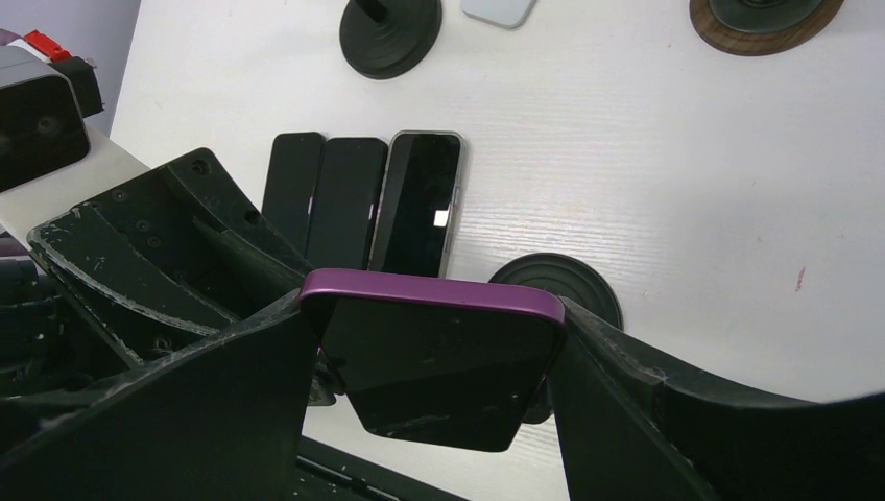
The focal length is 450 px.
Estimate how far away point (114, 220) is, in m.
0.18
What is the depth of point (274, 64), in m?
0.52
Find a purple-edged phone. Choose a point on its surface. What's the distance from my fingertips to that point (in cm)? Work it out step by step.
Where the fingertips would meet: pixel (431, 303), depth ≈ 14.9 cm
Purple-edged phone: pixel (440, 347), depth ≈ 12.7 cm
Ahead = object depth - fingertip depth = 12.7 - 14.9 = -2.2 cm
Right of the fingertips ≈ 0.3 cm
Down from the fingertips ≈ 1.0 cm
Straight-line distance = √(ahead² + right² + down²) = √((-2.2)² + 0.3² + 1.0²) = 2.4 cm
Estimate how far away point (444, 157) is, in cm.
40.2
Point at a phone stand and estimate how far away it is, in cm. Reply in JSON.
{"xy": [391, 26], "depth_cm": 43.6}
